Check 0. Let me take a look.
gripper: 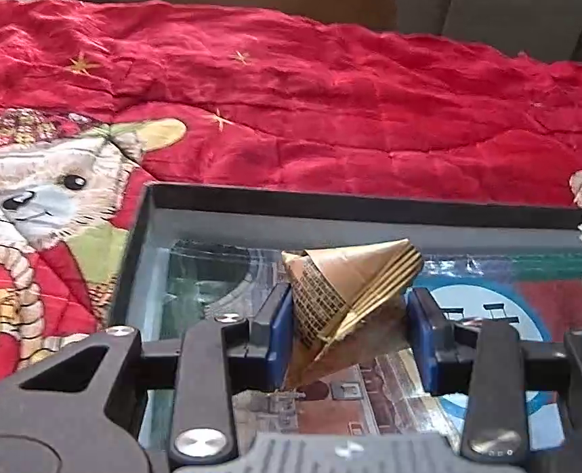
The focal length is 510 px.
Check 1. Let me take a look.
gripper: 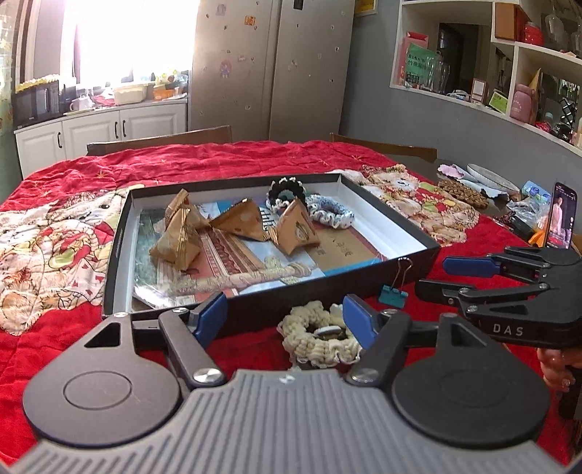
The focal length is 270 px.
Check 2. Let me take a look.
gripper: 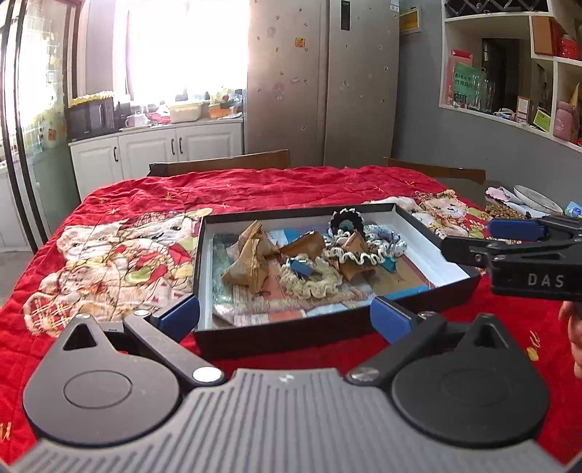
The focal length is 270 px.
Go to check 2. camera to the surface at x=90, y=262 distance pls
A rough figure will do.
323 millimeters

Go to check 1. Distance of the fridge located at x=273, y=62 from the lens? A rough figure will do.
1267 millimeters

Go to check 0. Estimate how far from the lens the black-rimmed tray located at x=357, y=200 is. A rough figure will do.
238 millimeters

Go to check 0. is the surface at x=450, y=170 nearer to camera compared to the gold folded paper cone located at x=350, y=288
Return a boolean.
False

